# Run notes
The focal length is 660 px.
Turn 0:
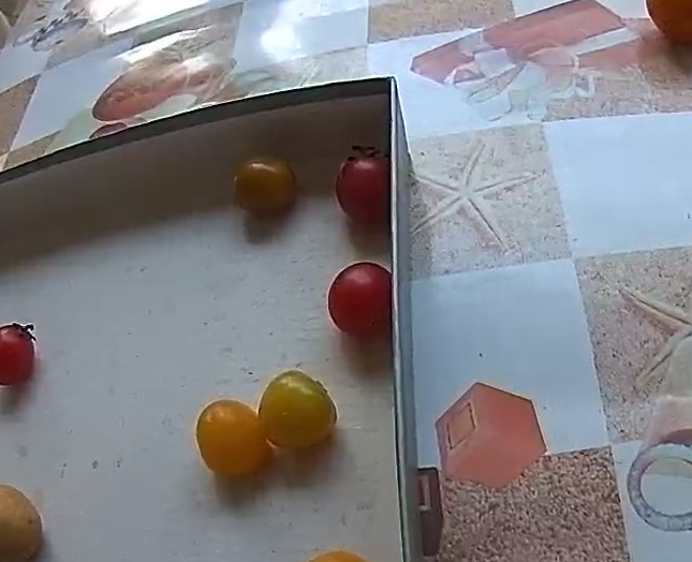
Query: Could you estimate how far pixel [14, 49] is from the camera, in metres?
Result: 0.395
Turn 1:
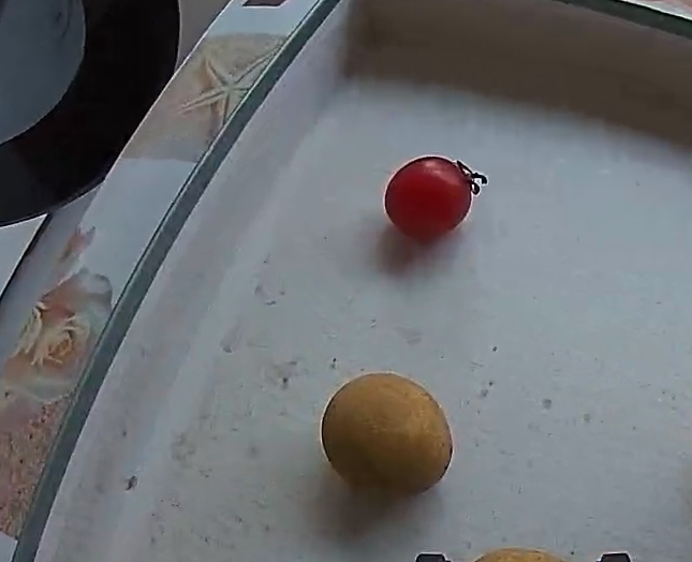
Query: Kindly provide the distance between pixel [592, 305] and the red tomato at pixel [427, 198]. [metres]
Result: 0.051
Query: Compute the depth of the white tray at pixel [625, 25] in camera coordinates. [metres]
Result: 0.178
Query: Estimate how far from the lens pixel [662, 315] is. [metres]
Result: 0.157
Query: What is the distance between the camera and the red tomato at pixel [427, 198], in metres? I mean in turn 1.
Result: 0.167
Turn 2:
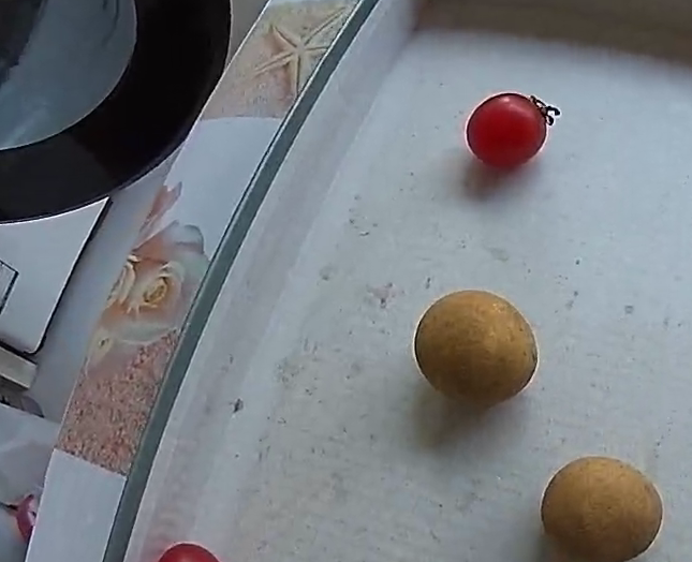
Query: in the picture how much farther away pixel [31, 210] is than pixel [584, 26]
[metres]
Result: 0.518
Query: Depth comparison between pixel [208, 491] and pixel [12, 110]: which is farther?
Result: pixel [12, 110]
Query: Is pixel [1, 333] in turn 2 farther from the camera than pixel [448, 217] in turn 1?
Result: yep
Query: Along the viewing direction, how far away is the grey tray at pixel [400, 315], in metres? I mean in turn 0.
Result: 0.180
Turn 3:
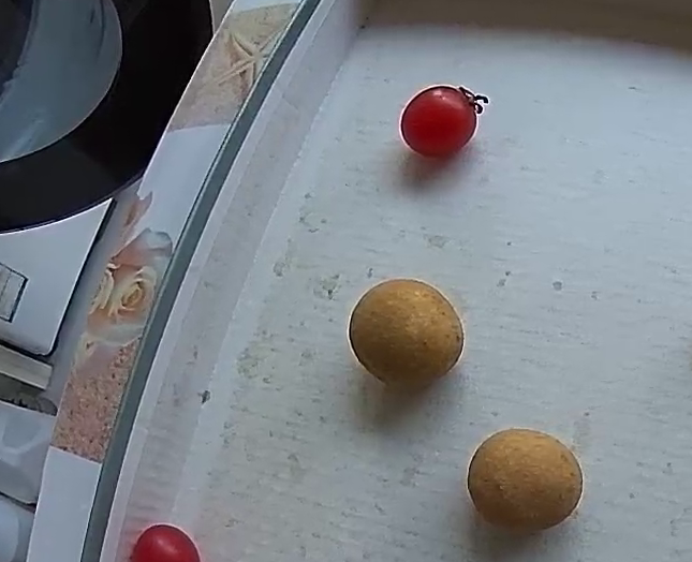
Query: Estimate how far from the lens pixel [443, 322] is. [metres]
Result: 0.159
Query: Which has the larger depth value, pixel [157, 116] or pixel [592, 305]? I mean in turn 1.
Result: pixel [157, 116]
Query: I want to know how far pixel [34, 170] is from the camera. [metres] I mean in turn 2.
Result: 0.688
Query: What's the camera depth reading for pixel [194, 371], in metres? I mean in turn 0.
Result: 0.217
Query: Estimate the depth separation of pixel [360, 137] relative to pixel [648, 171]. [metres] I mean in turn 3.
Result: 0.040
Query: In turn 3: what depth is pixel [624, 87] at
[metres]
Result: 0.192
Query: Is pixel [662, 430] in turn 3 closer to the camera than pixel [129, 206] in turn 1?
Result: yep
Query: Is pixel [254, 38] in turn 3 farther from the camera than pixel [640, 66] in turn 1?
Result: yep
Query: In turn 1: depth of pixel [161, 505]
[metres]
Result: 0.159
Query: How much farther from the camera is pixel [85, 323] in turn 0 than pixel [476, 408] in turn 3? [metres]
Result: 0.076
